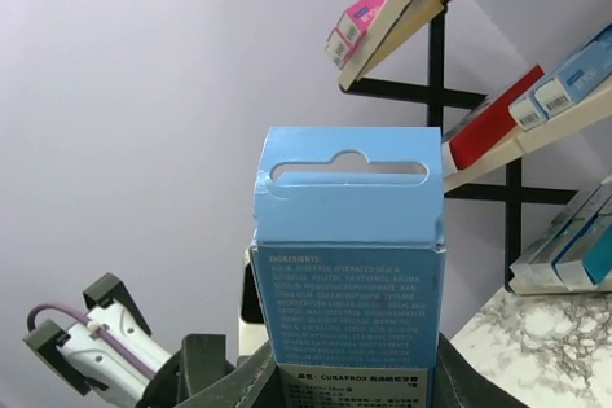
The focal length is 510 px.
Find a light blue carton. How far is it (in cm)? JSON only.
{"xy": [347, 246], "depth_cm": 9.6}
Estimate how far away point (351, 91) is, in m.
0.74
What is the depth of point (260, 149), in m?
0.83
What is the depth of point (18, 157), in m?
0.74
